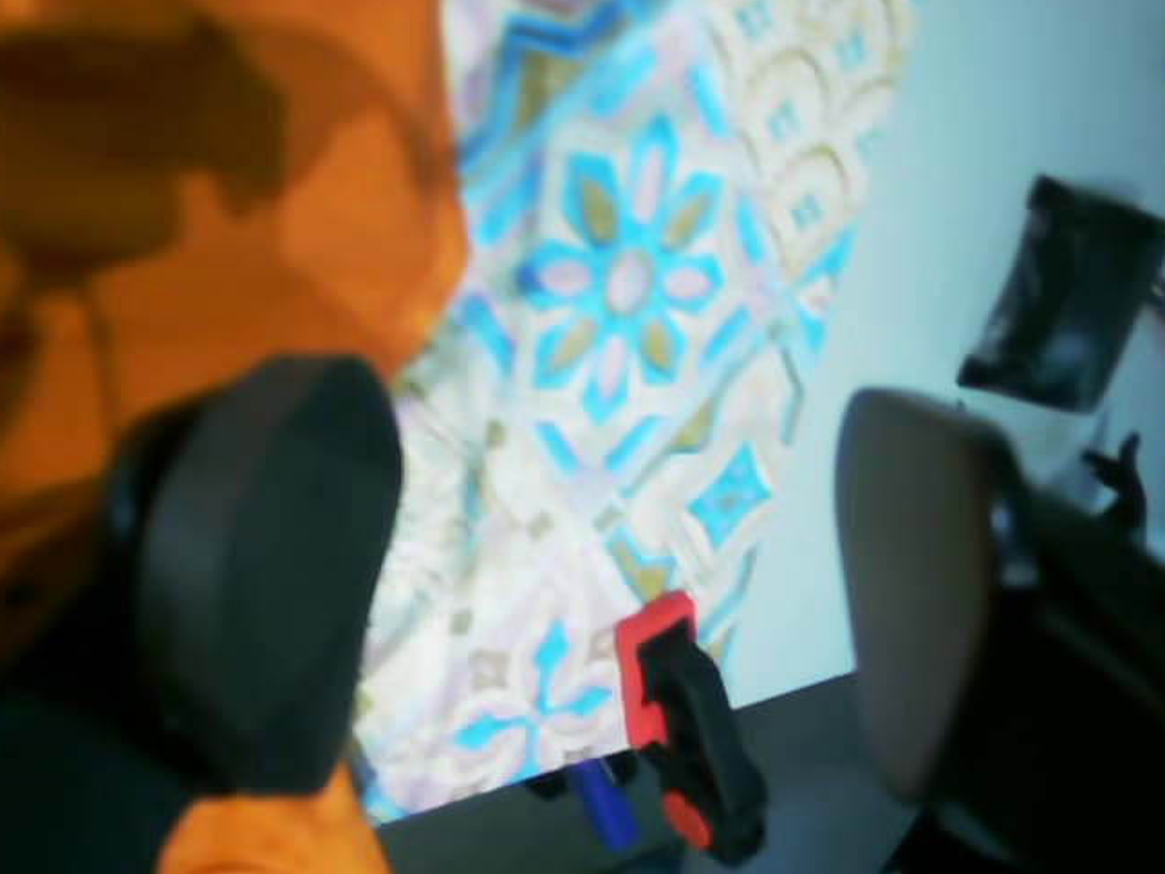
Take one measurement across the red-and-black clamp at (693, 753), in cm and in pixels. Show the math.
Actual size ≈ 9.1 cm
Endpoints: (637, 613), (737, 863)
Size in pixels = √((737 - 637)² + (863 - 613)²) = 269 px
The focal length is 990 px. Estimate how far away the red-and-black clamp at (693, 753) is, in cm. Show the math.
Distance = focal length × actual size / size in pixels = 990 × 9.1 / 269 = 33.5 cm
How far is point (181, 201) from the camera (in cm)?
17.6
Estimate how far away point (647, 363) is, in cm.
26.8
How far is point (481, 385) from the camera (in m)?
0.24
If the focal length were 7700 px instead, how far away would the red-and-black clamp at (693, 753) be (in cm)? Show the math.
Distance = focal length × actual size / size in pixels = 7700 × 9.1 / 269 = 260.5 cm
